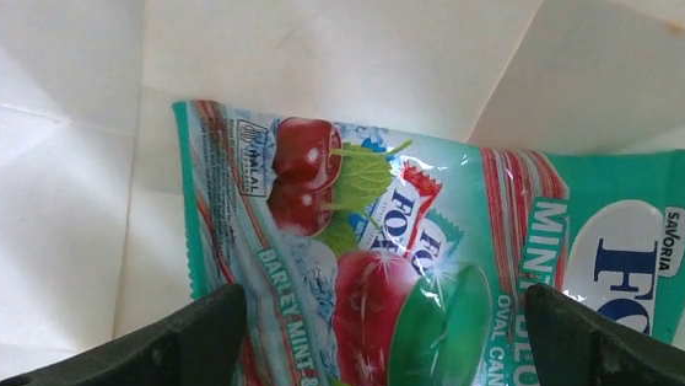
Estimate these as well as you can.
Estimate how far the mint pack located at (357, 311) sits to the left or right of the gripper tips. I need it in cm.
0.7 centimeters left
Estimate the camera's range to the mint pack located at (357, 311).
[A] 7.2 centimeters
[B] 13.4 centimeters
B
